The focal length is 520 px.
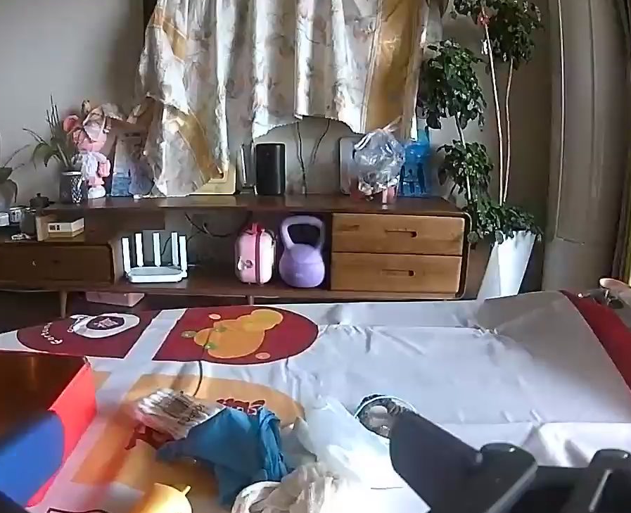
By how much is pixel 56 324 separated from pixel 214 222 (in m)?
1.523

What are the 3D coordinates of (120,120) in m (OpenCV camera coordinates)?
(-0.806, -0.588, 2.064)

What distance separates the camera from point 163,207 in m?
1.974

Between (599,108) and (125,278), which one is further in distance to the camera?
(125,278)

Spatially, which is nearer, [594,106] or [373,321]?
[373,321]

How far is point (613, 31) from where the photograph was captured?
1635mm

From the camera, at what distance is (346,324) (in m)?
0.789

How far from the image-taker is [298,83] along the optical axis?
78.02 inches

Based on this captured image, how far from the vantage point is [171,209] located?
6.474ft

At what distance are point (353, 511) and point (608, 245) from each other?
185.8 cm

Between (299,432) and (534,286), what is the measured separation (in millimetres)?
1930

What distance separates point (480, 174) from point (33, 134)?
1.965 metres

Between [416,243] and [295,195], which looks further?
[295,195]

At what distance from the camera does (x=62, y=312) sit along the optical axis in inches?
78.88

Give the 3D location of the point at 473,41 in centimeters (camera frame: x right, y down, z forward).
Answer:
(65.6, -85.6, 191.9)

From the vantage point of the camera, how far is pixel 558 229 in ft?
6.422

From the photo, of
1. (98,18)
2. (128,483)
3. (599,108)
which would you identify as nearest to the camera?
(128,483)

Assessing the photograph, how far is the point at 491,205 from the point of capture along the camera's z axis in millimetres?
1952

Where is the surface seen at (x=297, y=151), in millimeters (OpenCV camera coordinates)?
(-68, -447, 2213)

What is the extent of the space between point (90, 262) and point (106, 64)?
2.896 feet

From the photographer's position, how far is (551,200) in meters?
1.995

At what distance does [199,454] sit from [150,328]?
0.371 m

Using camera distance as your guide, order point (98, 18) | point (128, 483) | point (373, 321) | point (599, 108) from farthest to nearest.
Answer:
1. point (98, 18)
2. point (599, 108)
3. point (373, 321)
4. point (128, 483)
